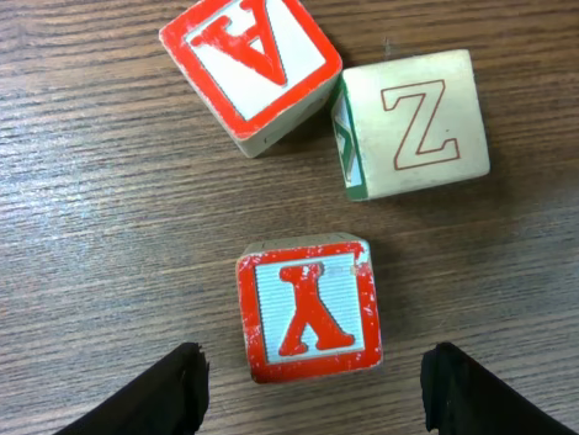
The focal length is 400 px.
<question>Is the red-printed cube at (x=249, y=47) on the left or right of the gripper as seen in the photo?</question>
<answer>left</answer>
<question>So how far away from us is the red-printed cube at (x=249, y=47) in this picture?</question>
<answer>0.086 m</answer>
<question>Give the up/down error between the gripper's forward axis and the red-printed cube at (x=249, y=47), measured in the wrist camera view.</question>
<answer>0.068 m up</answer>
